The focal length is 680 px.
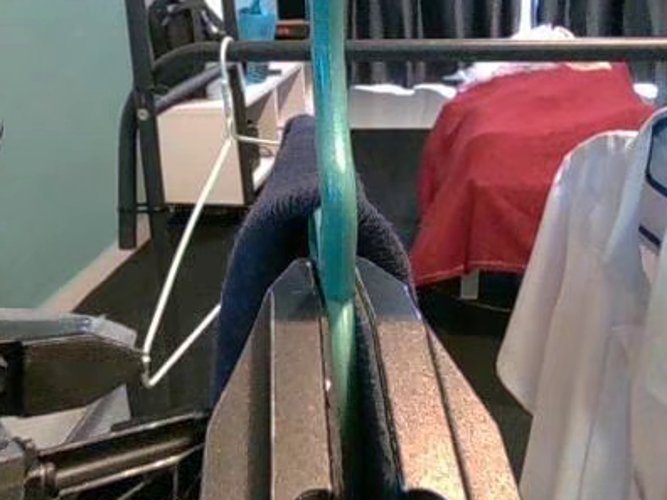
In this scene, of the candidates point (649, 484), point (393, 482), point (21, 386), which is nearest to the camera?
point (393, 482)

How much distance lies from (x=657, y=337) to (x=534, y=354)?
211 millimetres

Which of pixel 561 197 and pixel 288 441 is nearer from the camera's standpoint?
pixel 288 441

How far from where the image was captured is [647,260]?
2.026 ft

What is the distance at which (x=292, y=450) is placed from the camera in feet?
0.22

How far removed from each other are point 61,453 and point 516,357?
2.256 ft

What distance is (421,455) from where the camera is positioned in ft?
0.23

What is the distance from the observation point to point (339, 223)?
0.09 meters

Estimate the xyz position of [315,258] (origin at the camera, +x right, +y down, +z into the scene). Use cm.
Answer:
(-0.3, 0.1, 9.8)

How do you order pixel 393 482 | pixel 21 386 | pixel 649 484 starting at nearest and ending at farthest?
pixel 393 482 < pixel 21 386 < pixel 649 484

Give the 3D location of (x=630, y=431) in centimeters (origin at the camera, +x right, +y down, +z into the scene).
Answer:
(25.5, 15.6, 62.8)

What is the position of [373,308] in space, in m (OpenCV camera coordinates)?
(0.005, 0.007, 0.086)

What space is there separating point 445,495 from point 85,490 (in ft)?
0.41

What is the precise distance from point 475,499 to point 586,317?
0.66m

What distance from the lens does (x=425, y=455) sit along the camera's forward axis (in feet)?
0.23

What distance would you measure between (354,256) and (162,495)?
0.376 feet

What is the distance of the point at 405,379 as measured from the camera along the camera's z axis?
7.6 cm

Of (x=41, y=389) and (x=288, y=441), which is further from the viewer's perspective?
(x=41, y=389)

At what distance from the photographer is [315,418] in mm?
71

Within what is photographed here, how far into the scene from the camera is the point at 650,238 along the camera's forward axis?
62.0cm

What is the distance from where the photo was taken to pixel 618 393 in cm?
65.1

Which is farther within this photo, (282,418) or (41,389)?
(41,389)
